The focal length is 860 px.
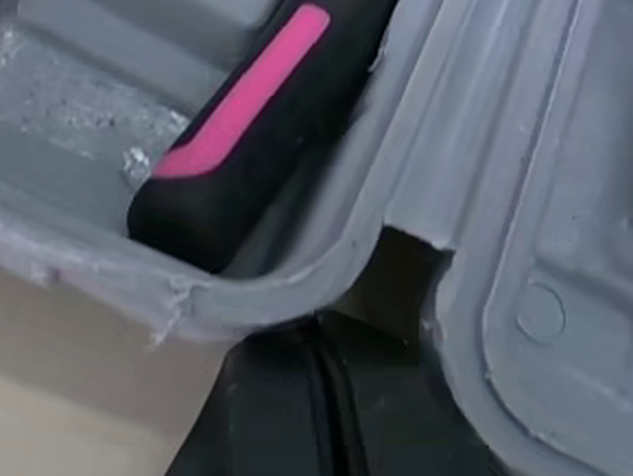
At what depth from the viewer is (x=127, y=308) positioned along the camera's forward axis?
0.280 feet

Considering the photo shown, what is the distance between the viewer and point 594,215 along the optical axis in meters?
0.114

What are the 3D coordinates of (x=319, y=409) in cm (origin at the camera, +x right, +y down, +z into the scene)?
(0.0, 1.5, 7.6)

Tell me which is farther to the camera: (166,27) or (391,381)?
(166,27)

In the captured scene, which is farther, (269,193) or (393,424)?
(269,193)

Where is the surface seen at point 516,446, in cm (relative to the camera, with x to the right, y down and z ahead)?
(1.9, 2.0, 8.4)

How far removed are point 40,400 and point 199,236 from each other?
1.08 inches

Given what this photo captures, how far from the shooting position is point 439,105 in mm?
97

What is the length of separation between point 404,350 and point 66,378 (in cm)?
4.0

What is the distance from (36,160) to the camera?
3.81 inches

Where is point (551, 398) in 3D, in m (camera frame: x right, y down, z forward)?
(0.024, 0.017, 0.090)

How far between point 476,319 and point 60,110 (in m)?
0.053

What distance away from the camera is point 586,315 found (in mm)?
108

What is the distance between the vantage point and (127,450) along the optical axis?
0.096 metres

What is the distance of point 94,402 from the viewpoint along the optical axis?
0.097 metres

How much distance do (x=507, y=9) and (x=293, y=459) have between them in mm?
63

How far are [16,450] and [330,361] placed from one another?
3.9 cm

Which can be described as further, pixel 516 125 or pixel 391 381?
pixel 516 125

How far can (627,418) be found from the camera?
9.4cm

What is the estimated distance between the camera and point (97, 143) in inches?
3.92
